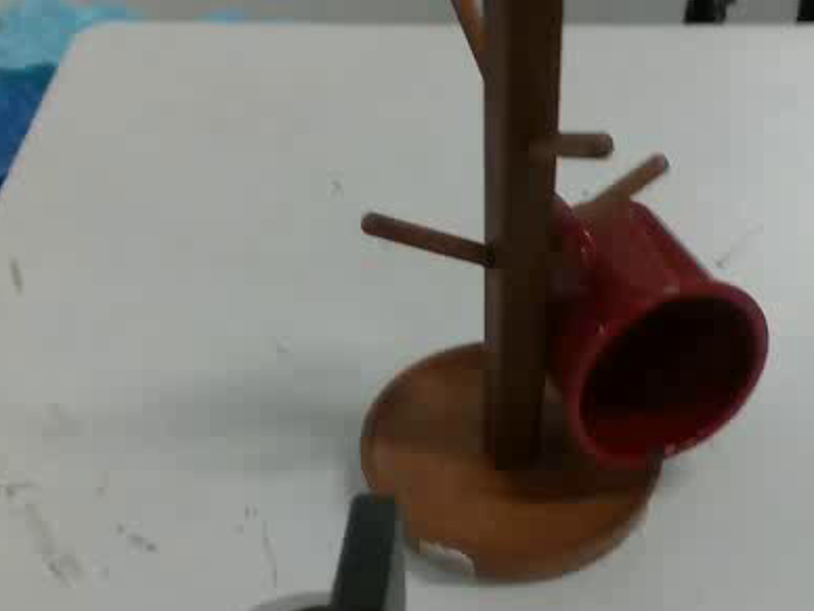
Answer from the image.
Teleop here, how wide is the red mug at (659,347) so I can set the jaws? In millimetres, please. 96 millimetres.
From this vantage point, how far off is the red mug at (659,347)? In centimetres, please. 62.3 centimetres.
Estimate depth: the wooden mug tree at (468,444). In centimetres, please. 61.5 centimetres.
